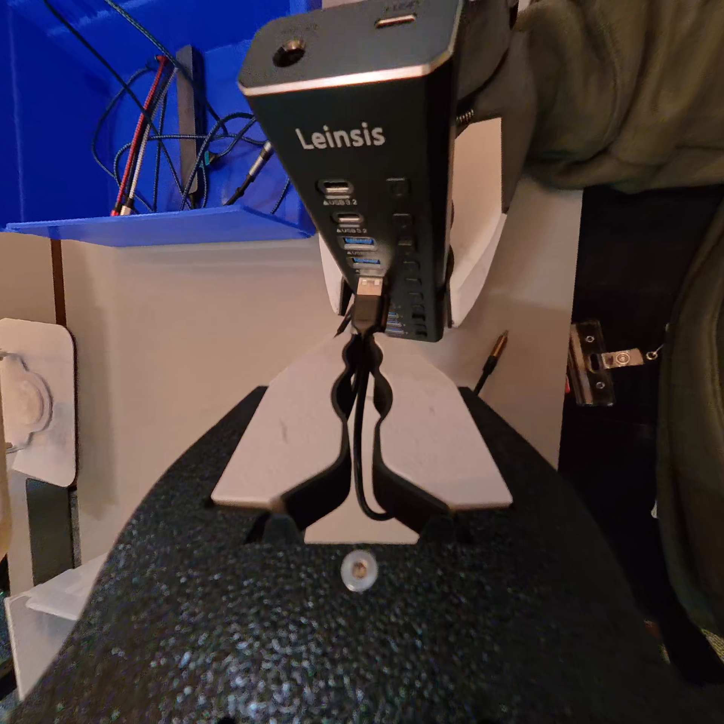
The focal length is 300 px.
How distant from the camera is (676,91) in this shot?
0.521 ft

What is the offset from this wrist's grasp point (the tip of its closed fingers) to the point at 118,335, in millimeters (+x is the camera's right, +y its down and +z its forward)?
(-303, -23, 235)

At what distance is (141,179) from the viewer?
34.5 centimetres

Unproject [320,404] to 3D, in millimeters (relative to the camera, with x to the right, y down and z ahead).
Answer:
(-12, 12, 88)

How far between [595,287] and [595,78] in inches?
5.70

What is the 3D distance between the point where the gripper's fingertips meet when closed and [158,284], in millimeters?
325

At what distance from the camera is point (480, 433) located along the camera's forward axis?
0.260 ft

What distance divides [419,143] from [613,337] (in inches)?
10.33

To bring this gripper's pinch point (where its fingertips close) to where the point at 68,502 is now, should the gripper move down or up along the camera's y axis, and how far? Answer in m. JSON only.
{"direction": "down", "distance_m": 0.212}

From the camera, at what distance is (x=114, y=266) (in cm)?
37.0

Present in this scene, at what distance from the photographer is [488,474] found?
0.068m

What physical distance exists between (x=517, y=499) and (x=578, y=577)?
1.5cm

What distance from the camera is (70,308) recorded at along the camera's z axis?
0.400 meters

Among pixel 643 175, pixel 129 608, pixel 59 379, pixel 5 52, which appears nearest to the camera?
pixel 129 608

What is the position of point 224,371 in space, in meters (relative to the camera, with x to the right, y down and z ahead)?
(-0.151, 0.010, 0.335)

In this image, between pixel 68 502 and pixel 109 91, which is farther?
pixel 68 502

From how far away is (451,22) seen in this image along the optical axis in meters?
0.060

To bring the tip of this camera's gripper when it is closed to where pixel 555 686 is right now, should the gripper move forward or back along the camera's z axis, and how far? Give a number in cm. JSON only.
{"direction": "back", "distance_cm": 10.5}

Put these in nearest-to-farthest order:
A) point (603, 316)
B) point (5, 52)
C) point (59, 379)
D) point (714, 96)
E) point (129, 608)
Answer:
point (129, 608) < point (714, 96) < point (603, 316) < point (5, 52) < point (59, 379)

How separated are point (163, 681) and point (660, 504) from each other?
1.065ft

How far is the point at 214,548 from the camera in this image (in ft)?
0.182

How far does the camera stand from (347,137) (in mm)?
76

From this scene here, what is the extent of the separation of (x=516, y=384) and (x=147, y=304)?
405 millimetres

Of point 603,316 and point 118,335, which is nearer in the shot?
point 603,316

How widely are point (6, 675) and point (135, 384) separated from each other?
2.609 m

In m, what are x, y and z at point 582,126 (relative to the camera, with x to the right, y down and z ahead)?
(0.127, -0.136, 0.175)
